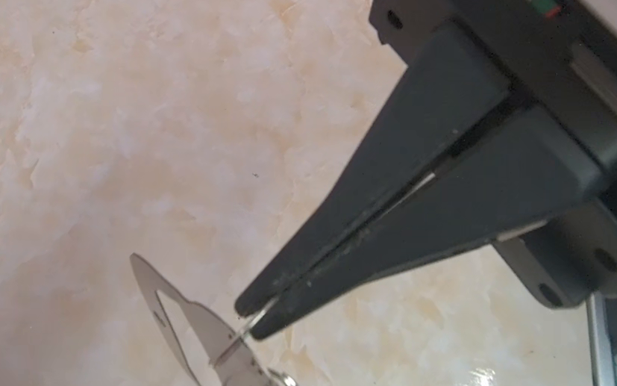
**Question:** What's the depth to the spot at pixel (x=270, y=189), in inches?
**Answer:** Roughly 15.9 inches

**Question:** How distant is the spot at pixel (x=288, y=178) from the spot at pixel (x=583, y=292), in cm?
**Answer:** Roughly 28.2 centimeters

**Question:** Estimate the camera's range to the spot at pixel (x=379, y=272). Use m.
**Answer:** Roughly 0.114 meters

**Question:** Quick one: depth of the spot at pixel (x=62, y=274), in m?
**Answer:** Roughly 0.346 meters

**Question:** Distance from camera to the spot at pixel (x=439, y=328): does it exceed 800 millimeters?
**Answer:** No

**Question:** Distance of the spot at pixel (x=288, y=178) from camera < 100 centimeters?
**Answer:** Yes

